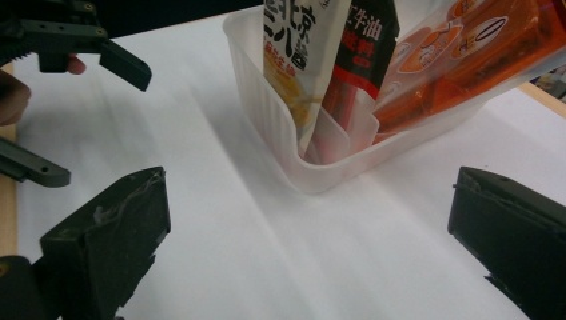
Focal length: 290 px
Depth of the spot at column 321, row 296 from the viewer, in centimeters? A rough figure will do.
20

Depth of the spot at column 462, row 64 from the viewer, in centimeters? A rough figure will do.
19

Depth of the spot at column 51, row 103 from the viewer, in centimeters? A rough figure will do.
29

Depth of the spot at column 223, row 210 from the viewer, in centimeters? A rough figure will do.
23

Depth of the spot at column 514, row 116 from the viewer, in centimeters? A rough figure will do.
31

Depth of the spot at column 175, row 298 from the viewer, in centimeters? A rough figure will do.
19

